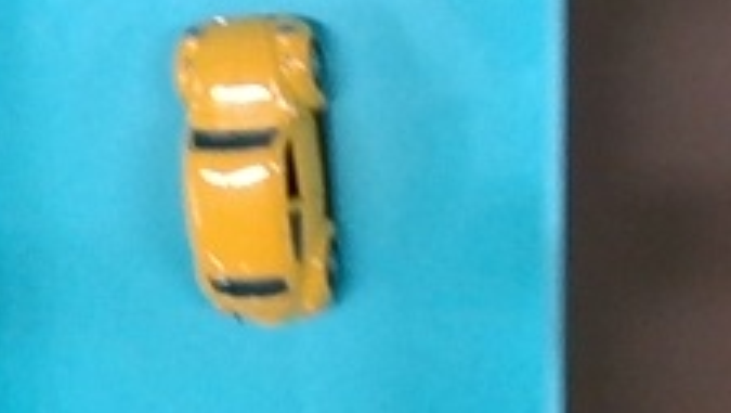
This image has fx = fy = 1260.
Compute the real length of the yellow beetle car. Maybe 10.4 centimeters.
